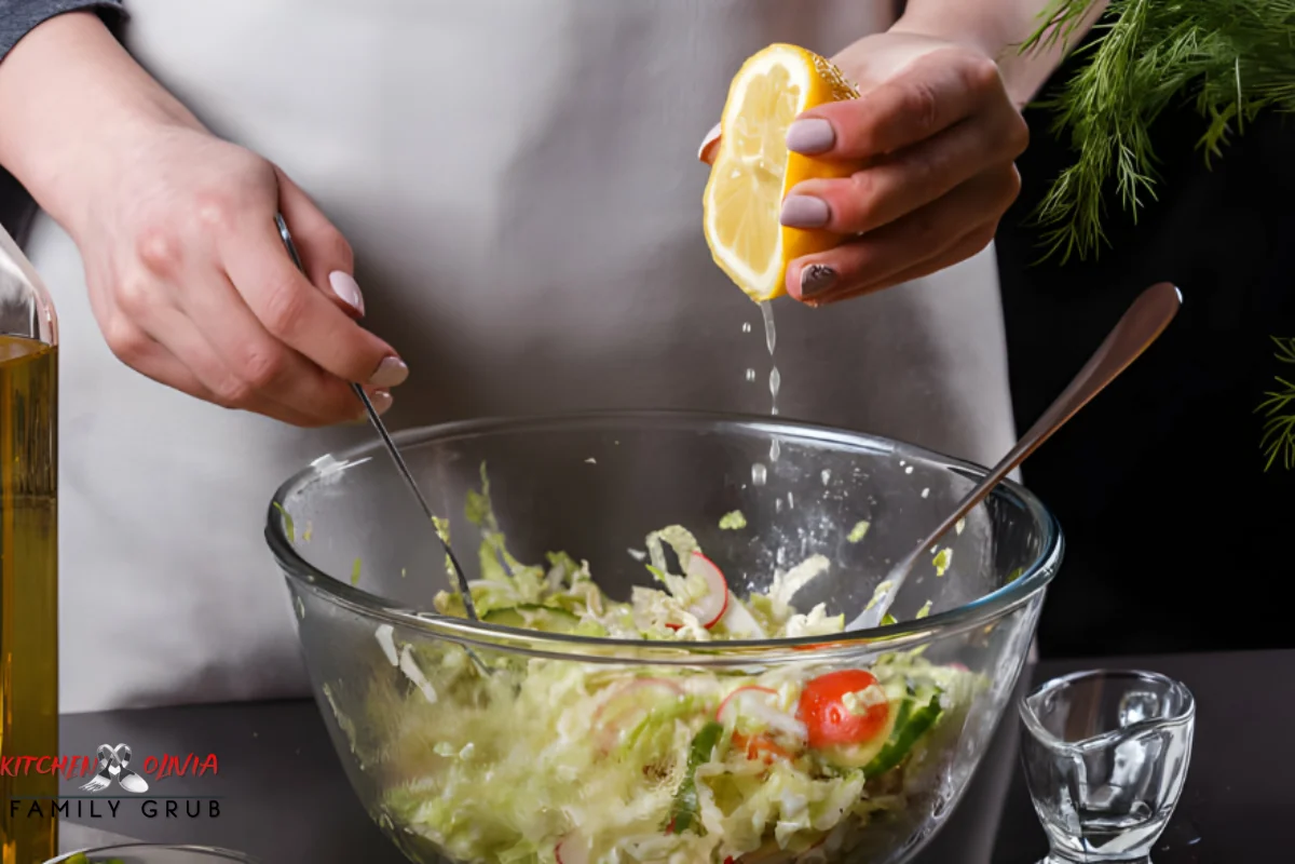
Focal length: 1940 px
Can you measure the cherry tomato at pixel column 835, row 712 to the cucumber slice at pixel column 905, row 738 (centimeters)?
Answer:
roughly 2.4 cm
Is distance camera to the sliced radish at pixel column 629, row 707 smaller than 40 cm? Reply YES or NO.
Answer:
NO
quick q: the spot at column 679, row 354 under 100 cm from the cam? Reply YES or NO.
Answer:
YES
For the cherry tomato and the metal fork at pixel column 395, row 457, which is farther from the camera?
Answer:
I'd go with the metal fork.
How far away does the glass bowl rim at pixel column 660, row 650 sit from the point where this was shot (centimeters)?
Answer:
About 49.4 cm from the camera.
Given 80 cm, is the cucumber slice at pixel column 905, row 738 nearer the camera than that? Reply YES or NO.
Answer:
YES
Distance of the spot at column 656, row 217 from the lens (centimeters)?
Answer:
84.1 cm or so.
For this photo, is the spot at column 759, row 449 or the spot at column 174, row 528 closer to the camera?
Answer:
The nearer one is the spot at column 759, row 449.
